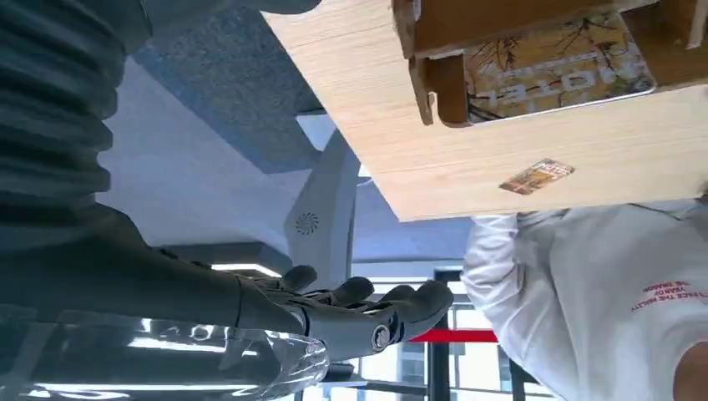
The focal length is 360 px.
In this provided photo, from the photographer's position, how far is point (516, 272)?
0.822m

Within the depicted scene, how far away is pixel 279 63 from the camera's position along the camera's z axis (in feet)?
4.303

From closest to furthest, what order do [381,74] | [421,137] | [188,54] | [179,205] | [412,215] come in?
[381,74] < [421,137] < [412,215] < [188,54] < [179,205]

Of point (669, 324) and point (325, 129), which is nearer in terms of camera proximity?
point (669, 324)

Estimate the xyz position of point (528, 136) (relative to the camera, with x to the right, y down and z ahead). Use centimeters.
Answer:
(19.2, -7.4, 39.7)

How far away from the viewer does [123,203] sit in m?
2.635

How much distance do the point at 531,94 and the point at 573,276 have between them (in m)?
0.792

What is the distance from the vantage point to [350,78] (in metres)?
0.334

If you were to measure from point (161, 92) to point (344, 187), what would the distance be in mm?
868

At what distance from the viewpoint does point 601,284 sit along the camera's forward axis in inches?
28.62

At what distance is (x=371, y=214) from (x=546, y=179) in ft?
6.707

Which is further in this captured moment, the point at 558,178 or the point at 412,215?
the point at 412,215

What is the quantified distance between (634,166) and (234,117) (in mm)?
1524

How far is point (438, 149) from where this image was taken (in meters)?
0.434

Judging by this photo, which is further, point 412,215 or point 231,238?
point 231,238

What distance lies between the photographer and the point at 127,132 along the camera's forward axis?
5.852ft

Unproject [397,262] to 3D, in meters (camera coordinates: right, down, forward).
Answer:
(0.421, 0.579, 3.514)

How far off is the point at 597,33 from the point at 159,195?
2.746 meters

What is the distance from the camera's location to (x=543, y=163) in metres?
0.444

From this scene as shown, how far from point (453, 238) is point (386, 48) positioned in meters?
2.687

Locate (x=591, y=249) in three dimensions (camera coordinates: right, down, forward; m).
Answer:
(0.512, 0.100, 0.773)

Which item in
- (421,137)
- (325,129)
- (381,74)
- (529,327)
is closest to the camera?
(381,74)

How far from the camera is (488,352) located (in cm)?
308.8
